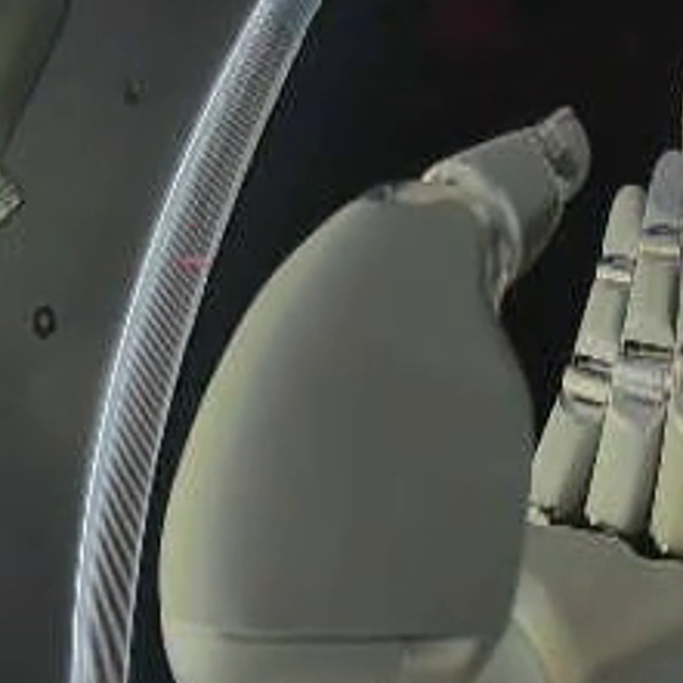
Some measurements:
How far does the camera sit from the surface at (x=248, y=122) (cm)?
150.3 cm from the camera.
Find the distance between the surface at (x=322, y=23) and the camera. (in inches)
The camera is 59.9 in from the surface at (x=322, y=23).
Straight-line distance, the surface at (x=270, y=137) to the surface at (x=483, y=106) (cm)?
I get 88.1 cm.
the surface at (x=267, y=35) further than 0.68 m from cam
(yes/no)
yes
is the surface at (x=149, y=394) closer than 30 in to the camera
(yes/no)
no
